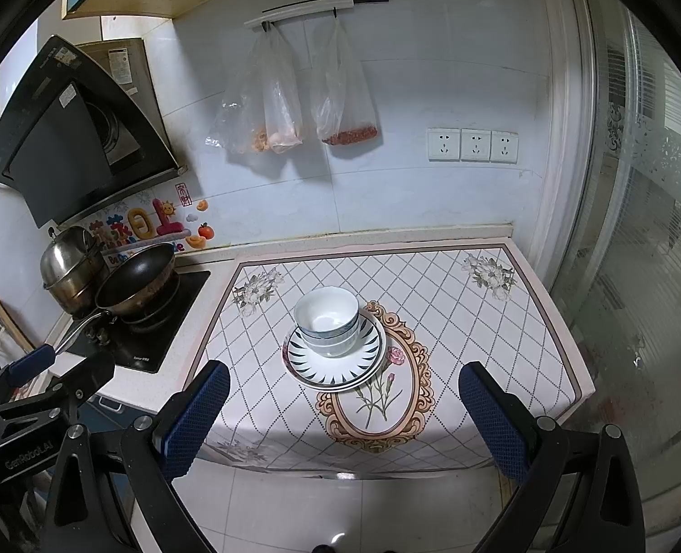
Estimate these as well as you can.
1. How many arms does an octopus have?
An octopus has eight arms.
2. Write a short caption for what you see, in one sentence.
Bowls and plates sit stacked on a patterned tablecloth in a tiled kitchen.
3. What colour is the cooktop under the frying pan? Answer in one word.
Black
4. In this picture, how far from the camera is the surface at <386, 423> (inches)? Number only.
16.5
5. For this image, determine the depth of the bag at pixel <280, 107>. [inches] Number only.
20.2
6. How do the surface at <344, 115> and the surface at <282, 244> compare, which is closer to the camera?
surface at <344, 115>
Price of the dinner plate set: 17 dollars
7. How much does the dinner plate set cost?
17 dollars
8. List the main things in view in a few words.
Bowls, plates, tablecloth, frying pan, pots, stove, range hood, plastic bags, wall sockets
